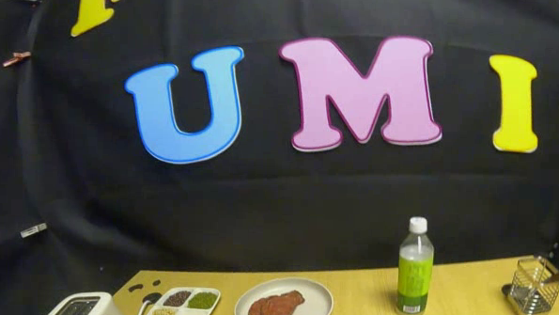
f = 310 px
What depth would a depth sensor at the camera report for pixel (228, 148)? Give it in meters. Format: JSON Answer: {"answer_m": 0.734}
What depth would a depth sensor at the camera report for pixel (180, 147)? Give it in meters. Format: JSON Answer: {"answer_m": 0.756}
What depth would a depth sensor at the camera report for pixel (325, 218)? Give it in meters. Format: JSON Answer: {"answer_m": 0.711}
What depth would a depth sensor at the camera report for pixel (277, 36)? Give it in meters. Format: JSON Answer: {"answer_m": 0.678}
What depth would a depth sensor at the camera report for pixel (151, 154)? Give it in meters. Format: JSON Answer: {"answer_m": 0.776}
What depth would a depth sensor at the camera report for pixel (140, 204)? Give it in meters. Format: JSON Answer: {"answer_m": 0.809}
